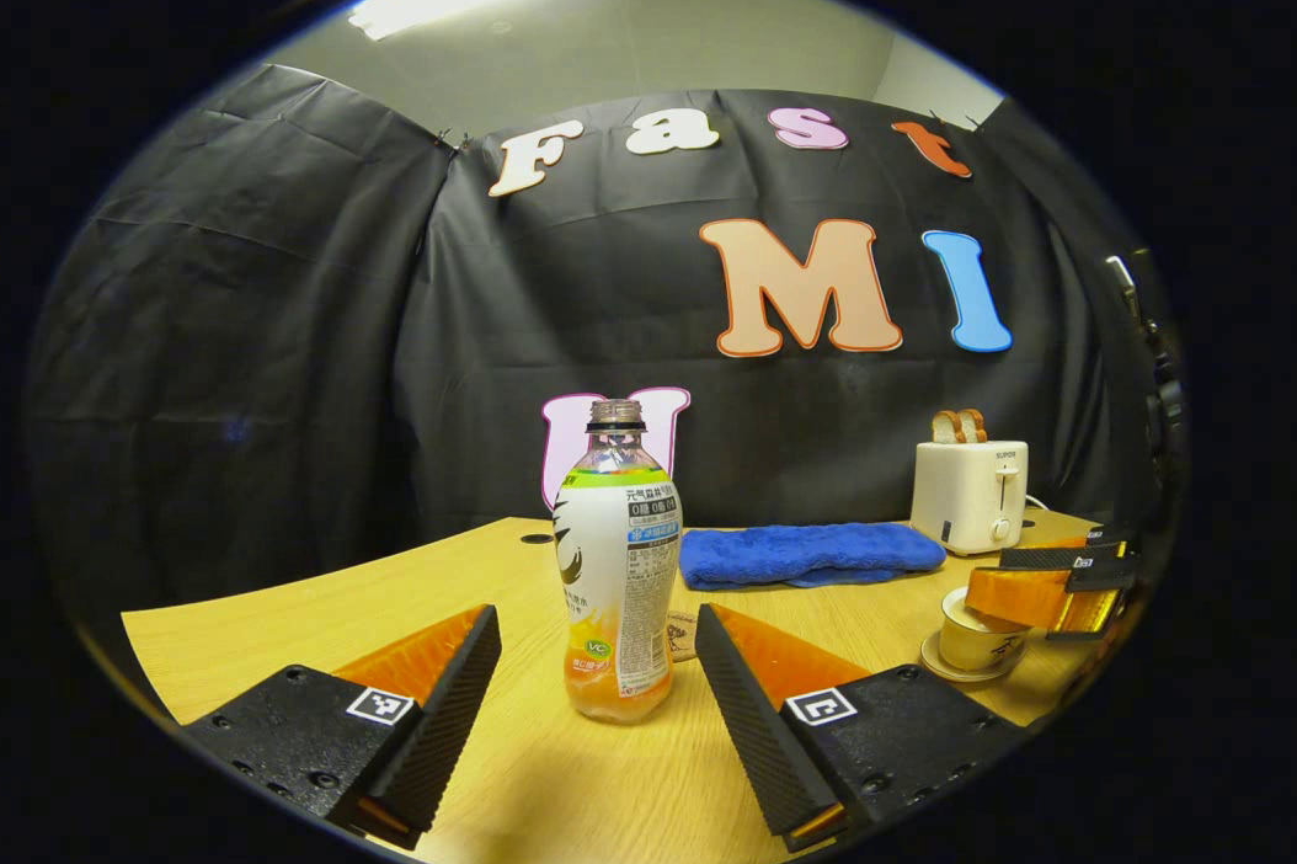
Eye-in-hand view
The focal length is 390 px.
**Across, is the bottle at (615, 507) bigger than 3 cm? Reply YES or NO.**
YES

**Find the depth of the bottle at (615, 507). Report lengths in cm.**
15 cm

